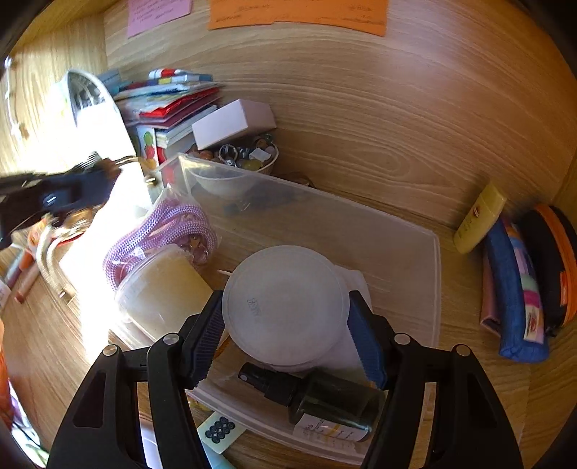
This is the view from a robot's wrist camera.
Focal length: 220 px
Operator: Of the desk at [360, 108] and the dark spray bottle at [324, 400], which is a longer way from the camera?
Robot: The desk
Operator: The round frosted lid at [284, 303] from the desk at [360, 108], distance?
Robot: 22.0cm
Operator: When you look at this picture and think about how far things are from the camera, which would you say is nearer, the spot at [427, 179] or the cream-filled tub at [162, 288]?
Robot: The cream-filled tub at [162, 288]
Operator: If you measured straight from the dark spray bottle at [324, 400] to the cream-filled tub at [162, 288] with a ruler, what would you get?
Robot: 11.2cm
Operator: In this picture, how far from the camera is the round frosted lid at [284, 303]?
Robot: 10.5cm
